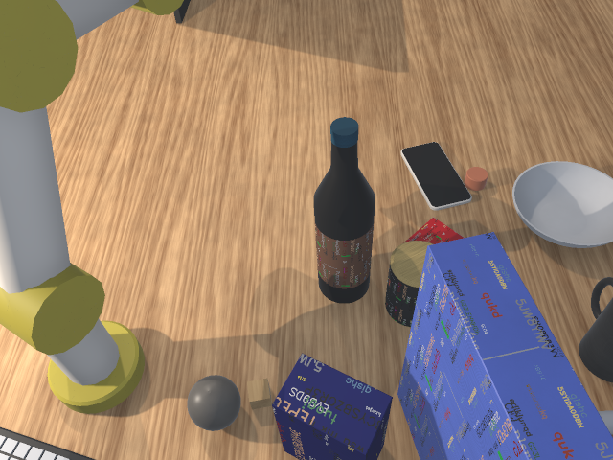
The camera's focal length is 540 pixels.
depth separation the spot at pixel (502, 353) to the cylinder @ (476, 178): 20.0in
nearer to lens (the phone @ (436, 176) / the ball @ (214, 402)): the ball
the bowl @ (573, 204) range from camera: 34.6in
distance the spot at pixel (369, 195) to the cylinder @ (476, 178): 12.8in
